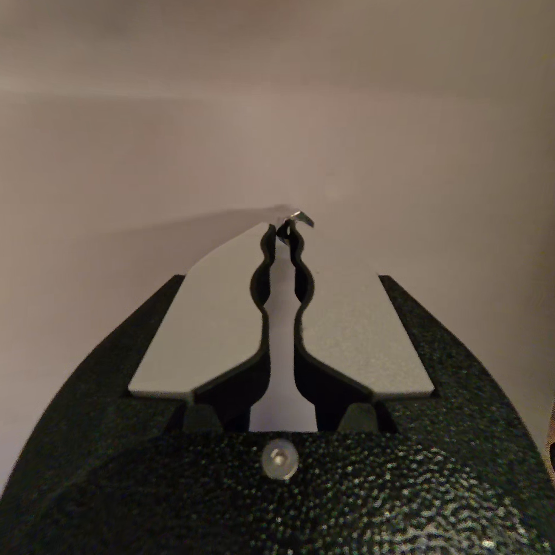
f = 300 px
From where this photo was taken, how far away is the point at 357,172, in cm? 15.4
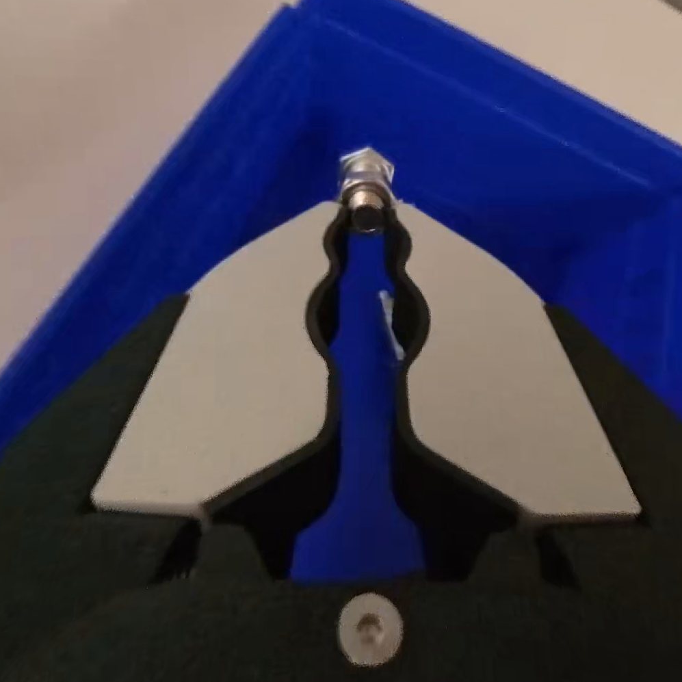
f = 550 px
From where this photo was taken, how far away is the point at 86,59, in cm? 28.8
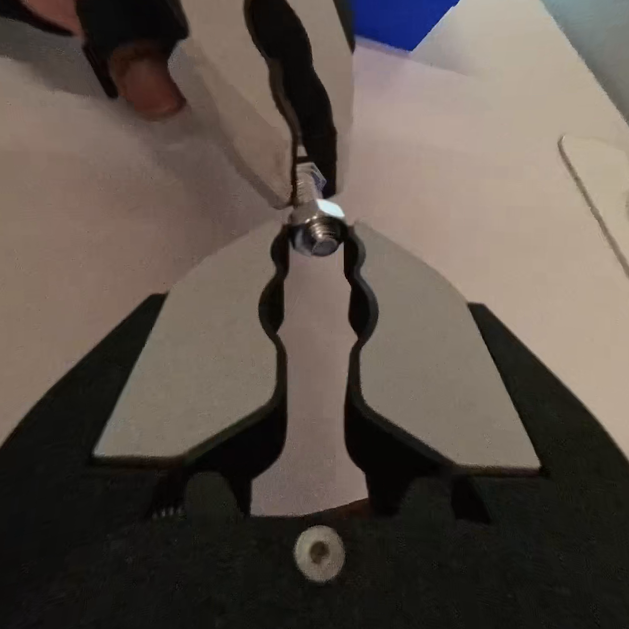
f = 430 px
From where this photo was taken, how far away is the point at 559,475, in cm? 6.4
